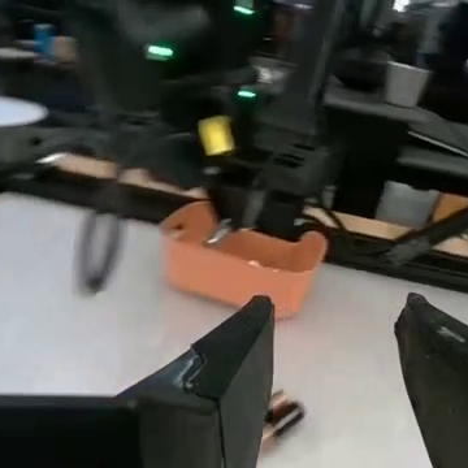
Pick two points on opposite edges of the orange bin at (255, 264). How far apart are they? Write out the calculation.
True size ~ 14.8 cm
Edge pixels: (163, 238), (312, 279)
Size in pixels = sqrt((312 - 163)**2 + (279 - 238)**2) = 155 px
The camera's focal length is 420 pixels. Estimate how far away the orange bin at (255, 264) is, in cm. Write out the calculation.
Distance = focal length * true size / size in pixels = 420 * 14.8 / 155 = 40.1 cm
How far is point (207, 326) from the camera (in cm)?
37.8
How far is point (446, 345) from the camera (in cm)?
7.5
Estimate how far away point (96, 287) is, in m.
0.396
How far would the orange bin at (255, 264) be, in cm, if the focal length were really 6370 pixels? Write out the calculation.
Distance = focal length * true size / size in pixels = 6370 * 14.8 / 155 = 608.2 cm
